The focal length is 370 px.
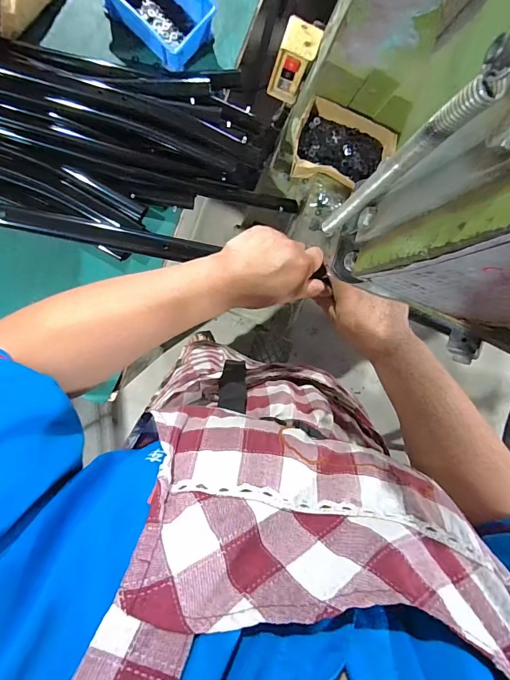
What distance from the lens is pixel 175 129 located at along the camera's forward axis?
1.761ft

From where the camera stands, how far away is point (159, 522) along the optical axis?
18.4 cm

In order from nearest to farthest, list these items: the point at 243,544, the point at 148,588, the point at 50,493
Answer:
the point at 148,588 < the point at 243,544 < the point at 50,493

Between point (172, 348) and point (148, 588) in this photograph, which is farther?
point (172, 348)

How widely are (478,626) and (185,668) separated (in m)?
0.13

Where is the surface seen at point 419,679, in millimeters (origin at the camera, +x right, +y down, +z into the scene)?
(71, 146, 160)

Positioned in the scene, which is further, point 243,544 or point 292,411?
point 292,411

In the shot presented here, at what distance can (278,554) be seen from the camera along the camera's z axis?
18.4 centimetres

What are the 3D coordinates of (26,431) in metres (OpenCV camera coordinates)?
(-0.136, 0.055, 0.223)

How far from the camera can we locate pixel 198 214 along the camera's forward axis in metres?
1.35

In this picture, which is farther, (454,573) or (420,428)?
(420,428)

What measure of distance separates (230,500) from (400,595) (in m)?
0.09

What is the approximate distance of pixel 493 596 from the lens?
7.69 inches

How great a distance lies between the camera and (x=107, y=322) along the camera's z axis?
0.974 feet

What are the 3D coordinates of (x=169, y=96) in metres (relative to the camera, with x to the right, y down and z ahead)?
(-0.121, -0.347, 0.530)

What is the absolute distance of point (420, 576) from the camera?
6.84 inches

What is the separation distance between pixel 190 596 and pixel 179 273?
25.0 centimetres

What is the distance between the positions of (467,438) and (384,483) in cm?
14.2

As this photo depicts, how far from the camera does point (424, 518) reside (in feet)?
0.72

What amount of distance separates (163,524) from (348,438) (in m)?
0.25

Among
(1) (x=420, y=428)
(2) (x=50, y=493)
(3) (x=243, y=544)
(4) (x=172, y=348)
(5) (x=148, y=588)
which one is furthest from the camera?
(4) (x=172, y=348)

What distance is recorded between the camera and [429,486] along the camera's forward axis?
250 mm

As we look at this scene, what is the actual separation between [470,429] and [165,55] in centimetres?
62.7
